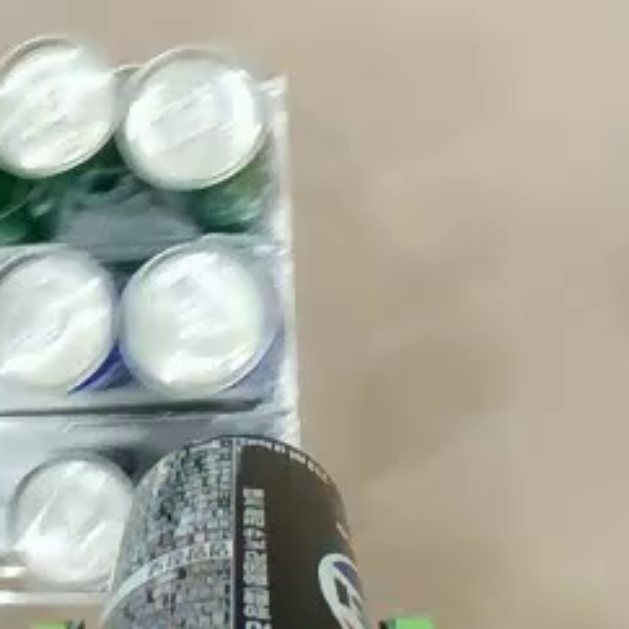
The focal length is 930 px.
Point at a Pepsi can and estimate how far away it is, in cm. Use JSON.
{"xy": [229, 578], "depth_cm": 14.2}
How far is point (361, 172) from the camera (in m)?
0.457
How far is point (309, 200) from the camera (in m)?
0.459
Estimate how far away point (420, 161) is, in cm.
45.4
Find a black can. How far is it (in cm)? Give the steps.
Location: (73, 516)
Edges: (54, 586), (80, 456)
Apparent span = √((80 - 54)² + (586 - 456)²) = 133 px
True span ≈ 5.1 cm
Depth = focal length × true span / apparent span = 930 × 5.1 / 133 = 35.7 cm
